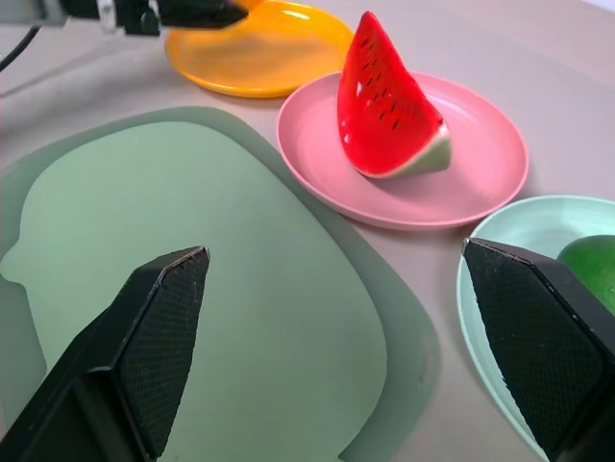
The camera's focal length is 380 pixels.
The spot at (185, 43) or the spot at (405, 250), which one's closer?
The spot at (405, 250)
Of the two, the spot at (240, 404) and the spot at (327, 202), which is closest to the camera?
The spot at (240, 404)
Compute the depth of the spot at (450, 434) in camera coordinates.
0.181 metres
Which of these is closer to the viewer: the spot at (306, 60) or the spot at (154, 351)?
The spot at (154, 351)
